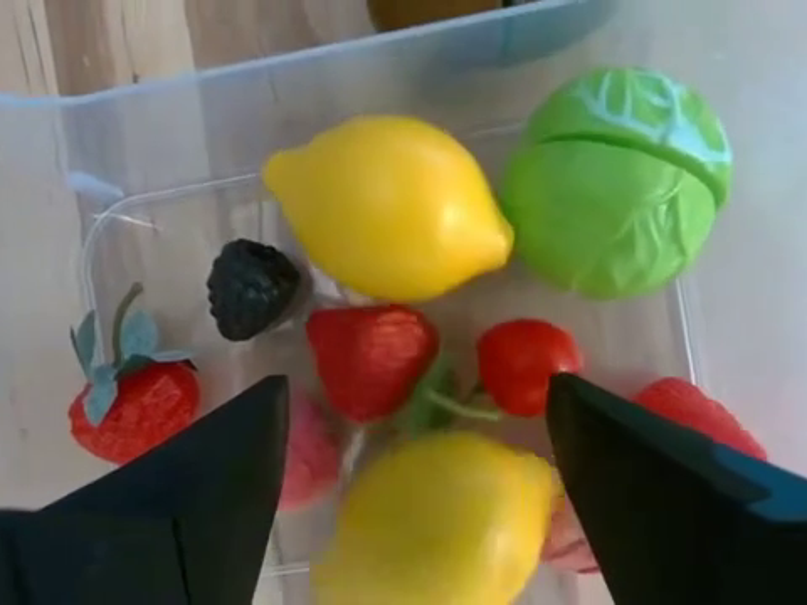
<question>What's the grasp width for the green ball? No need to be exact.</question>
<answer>around 45 mm</answer>
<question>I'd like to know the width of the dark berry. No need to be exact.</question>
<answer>around 22 mm</answer>
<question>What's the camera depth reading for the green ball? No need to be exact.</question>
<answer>around 114 mm</answer>
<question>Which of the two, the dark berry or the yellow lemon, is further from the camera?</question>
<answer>the dark berry</answer>
